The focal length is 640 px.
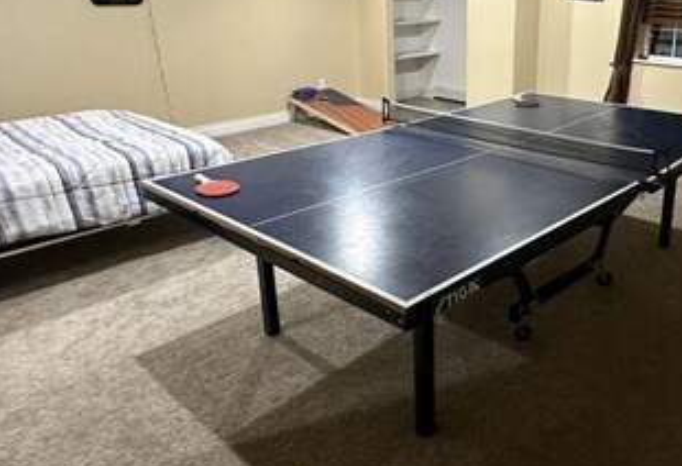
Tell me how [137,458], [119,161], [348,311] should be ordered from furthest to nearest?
1. [119,161]
2. [348,311]
3. [137,458]

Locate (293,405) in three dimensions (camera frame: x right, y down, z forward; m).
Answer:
(-0.15, 0.63, 2.42)

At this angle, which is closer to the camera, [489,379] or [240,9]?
[489,379]

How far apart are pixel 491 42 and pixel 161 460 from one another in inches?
190

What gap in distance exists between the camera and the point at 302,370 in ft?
8.61

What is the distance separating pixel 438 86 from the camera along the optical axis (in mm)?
7996

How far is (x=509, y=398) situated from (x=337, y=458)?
0.66m

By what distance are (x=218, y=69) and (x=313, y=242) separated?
4.78 m

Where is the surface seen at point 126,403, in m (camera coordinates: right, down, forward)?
(-0.75, 0.62, 2.55)

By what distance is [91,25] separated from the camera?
5.60m

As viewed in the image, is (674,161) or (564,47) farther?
(564,47)

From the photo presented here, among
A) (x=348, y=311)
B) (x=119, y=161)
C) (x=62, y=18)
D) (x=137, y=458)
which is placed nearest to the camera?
(x=137, y=458)

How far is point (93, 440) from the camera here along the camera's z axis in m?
2.37

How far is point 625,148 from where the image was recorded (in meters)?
2.72

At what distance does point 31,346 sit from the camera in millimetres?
3030

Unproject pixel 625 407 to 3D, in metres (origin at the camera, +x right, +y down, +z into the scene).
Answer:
(1.03, 0.64, 2.18)

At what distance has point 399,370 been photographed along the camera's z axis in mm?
2544

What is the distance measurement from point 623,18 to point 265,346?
4.13 m

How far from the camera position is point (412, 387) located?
2437mm

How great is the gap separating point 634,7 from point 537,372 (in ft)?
12.6

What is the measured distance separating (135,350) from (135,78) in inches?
142

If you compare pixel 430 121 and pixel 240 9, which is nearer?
pixel 430 121

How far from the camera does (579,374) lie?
2.39 metres
